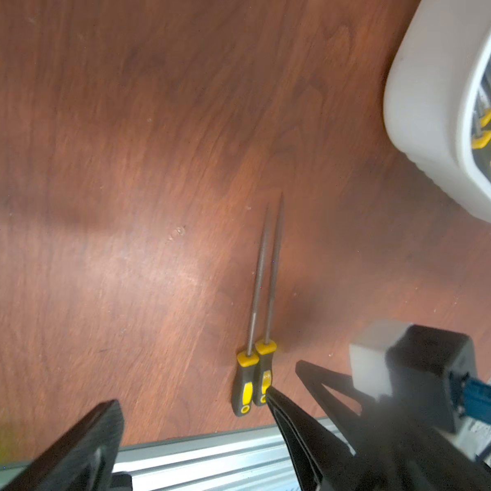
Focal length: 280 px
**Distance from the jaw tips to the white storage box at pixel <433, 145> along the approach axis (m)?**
0.108 meters

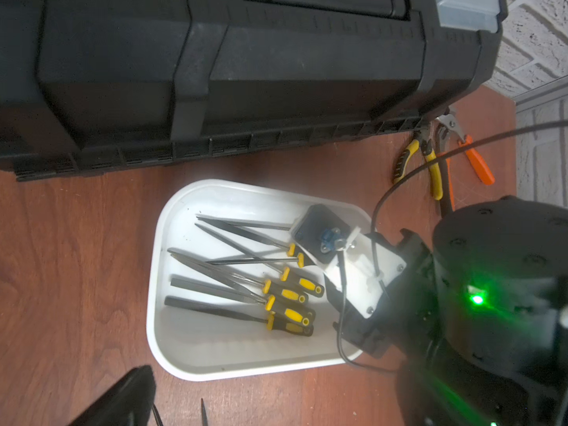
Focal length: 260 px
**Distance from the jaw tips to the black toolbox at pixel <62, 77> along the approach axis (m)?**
0.061 meters

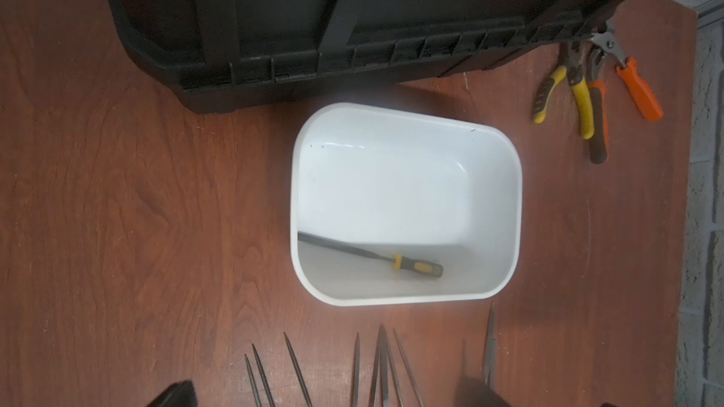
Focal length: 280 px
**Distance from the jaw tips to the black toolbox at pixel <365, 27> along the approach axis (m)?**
0.163 meters

